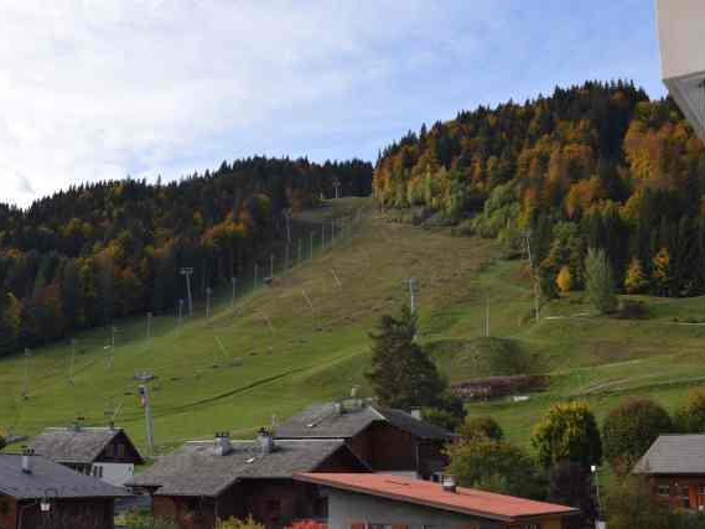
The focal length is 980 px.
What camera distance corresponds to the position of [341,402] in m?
67.0

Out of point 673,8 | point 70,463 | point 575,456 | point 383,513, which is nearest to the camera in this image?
point 673,8

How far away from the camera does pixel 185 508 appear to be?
5331 cm

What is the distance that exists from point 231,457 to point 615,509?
23.6 m

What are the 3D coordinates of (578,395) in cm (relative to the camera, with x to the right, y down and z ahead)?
(1827, 1064, 7914)

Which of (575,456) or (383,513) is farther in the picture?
(575,456)

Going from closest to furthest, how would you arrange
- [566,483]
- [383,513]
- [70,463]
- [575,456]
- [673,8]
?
[673,8], [383,513], [566,483], [575,456], [70,463]

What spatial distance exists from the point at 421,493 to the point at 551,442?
85.9 ft

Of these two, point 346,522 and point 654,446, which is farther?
point 654,446

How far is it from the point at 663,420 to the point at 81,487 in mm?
33376

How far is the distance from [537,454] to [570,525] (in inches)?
519

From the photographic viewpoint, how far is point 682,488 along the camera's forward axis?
50667 millimetres

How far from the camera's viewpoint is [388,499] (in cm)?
3422

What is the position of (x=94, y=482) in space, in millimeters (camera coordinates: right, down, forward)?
(-13291, 11246, 50367)

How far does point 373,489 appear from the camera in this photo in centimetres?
3375

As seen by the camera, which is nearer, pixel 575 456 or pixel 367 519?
pixel 367 519

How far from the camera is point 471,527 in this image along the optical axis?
32221 mm

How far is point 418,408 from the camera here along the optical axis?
74753mm

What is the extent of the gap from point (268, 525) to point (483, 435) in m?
12.9

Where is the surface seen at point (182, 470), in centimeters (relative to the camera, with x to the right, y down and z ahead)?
(-961, 1165, 5531)

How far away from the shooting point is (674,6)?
812 cm

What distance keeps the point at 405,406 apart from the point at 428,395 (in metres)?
2.01

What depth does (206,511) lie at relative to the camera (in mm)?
52620
